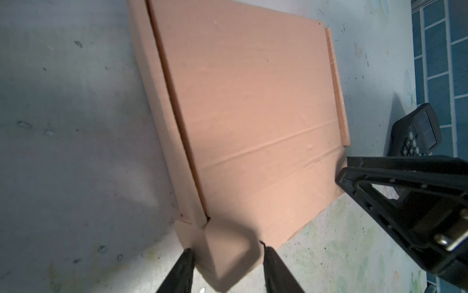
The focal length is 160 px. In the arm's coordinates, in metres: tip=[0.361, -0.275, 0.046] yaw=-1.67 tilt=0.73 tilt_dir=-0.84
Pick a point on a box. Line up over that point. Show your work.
Box: at (238, 64)
Going straight down, the gripper lands at: (226, 255)
Gap right in the picture ≈ 0.002 m
Gap up in the picture ≈ 0.101 m
Picture right, in the arm's axes = (cos(yaw), sin(yaw)) = (cos(-1.67), sin(-1.67)) = (-0.099, -0.995)
Picture up, in the arm's axes = (-sin(yaw), cos(yaw)) = (0.995, -0.099)
Move = gap right * picture right + gap up * picture up = 0.002 * (-0.099, -0.995) + 0.101 * (0.995, -0.099) = (0.100, -0.012) m
Target = tip + move = (0.361, -0.275) + (0.100, -0.012) = (0.461, -0.287) m
Length of the move = sqrt(0.100^2 + (-0.012)^2) = 0.101 m
Already lined up (within 0.02 m)? 0.101 >= 0.02, so no
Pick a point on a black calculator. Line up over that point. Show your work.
Black calculator: at (416, 138)
Going straight down, the gripper lands at: (226, 255)
Gap right in the picture ≈ 0.426 m
Gap up in the picture ≈ 0.100 m
Picture right, in the arm's axes = (cos(yaw), sin(yaw)) = (cos(-1.67), sin(-1.67)) = (-0.099, -0.995)
Picture up, in the arm's axes = (-sin(yaw), cos(yaw)) = (0.995, -0.099)
Move = gap right * picture right + gap up * picture up = 0.426 * (-0.099, -0.995) + 0.100 * (0.995, -0.099) = (0.057, -0.434) m
Target = tip + move = (0.361, -0.275) + (0.057, -0.434) = (0.418, -0.709) m
Length of the move = sqrt(0.057^2 + (-0.434)^2) = 0.438 m
Already lined up (within 0.02 m)? 0.438 >= 0.02, so no
